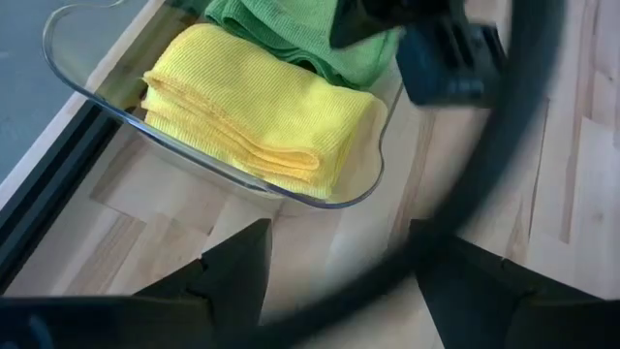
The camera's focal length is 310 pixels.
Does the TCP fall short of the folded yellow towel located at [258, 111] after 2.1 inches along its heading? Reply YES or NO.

YES

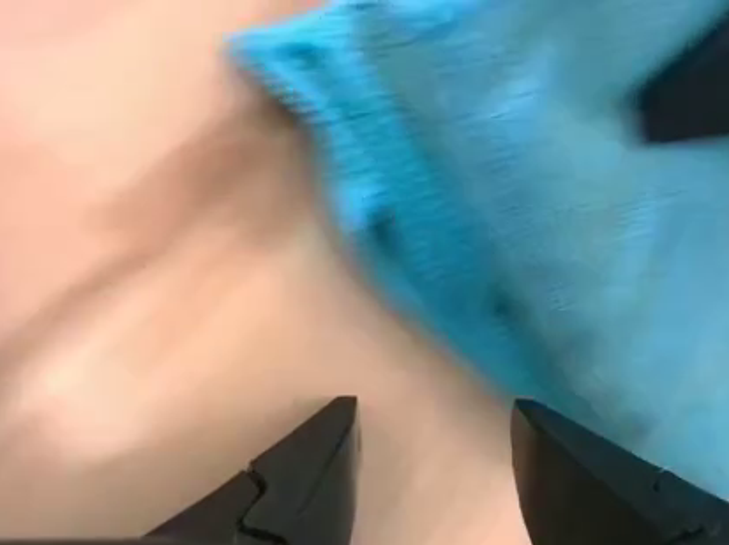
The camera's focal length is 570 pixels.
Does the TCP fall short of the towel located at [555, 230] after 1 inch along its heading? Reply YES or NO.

NO

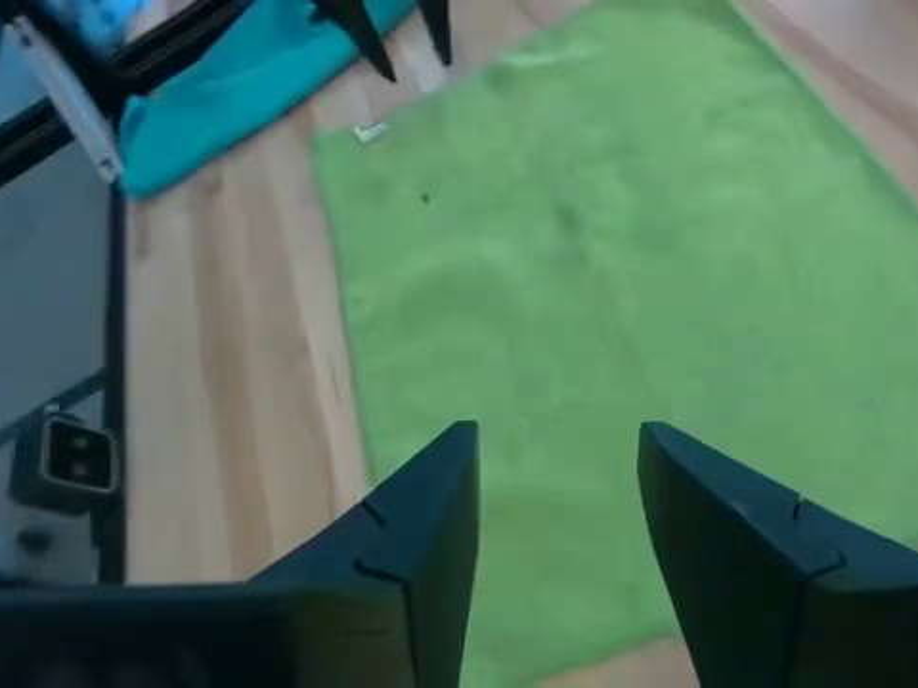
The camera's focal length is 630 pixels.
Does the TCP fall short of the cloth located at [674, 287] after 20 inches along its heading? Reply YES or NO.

NO

